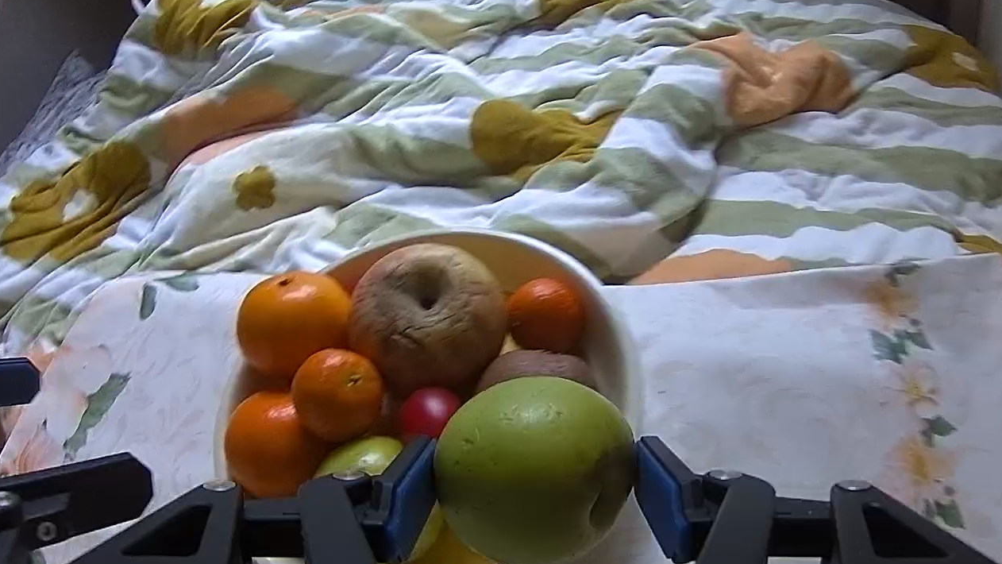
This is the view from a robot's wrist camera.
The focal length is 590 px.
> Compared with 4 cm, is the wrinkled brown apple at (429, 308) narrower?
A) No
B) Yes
A) No
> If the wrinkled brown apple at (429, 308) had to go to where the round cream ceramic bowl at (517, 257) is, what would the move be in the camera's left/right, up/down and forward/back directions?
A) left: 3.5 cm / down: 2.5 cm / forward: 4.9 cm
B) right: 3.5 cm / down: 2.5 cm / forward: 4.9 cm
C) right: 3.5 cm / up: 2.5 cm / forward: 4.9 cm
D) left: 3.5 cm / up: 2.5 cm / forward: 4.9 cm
C) right: 3.5 cm / up: 2.5 cm / forward: 4.9 cm
